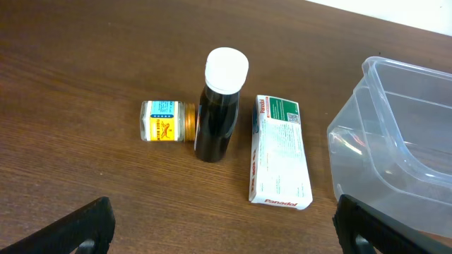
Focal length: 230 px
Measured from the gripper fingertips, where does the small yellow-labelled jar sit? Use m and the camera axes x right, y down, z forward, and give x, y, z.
(-0.054, -0.044, 0.116)

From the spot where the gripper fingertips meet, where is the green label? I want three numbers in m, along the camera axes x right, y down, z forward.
(0.066, -0.050, 0.161)

